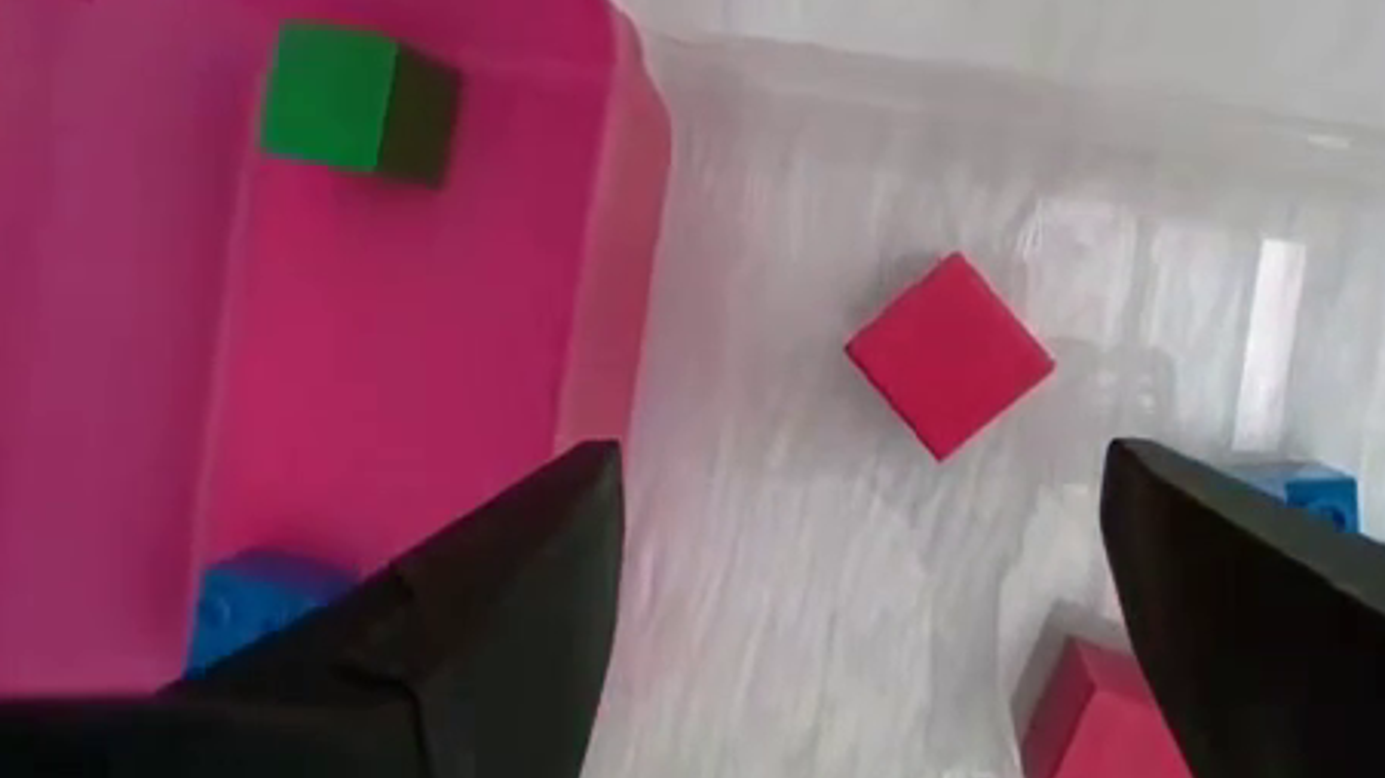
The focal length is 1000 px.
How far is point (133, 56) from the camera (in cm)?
22.1
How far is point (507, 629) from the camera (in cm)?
6.9
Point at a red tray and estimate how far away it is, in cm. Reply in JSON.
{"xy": [99, 390], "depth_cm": 22.8}
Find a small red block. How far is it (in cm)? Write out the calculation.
Position in the image: (951, 350)
Endpoints: (898, 297), (998, 414)
Apparent size = sqrt((998 - 898)^2 + (414 - 297)^2) = 154 px
Actual size: about 3.0 cm
Distance from the camera = focal length * actual size / apparent size = 1000 * 3.0 / 154 = 19.5 cm
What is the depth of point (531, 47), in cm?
23.0
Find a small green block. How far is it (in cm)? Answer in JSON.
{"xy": [356, 93], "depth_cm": 21.8}
